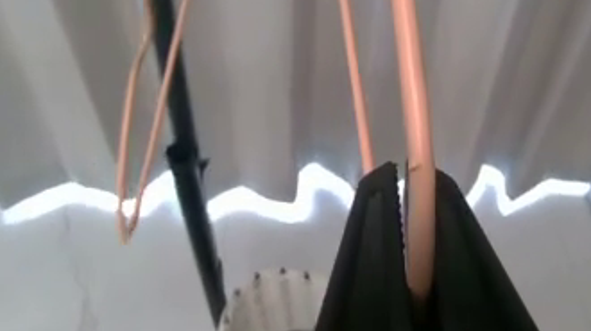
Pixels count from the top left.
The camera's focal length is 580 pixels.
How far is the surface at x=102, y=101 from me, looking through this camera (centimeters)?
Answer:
120.2 centimeters
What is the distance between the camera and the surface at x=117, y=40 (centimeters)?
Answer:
117.8 centimeters
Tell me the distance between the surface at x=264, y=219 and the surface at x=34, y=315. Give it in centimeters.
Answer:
52.6 centimeters
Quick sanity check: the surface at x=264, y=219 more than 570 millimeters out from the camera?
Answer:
yes
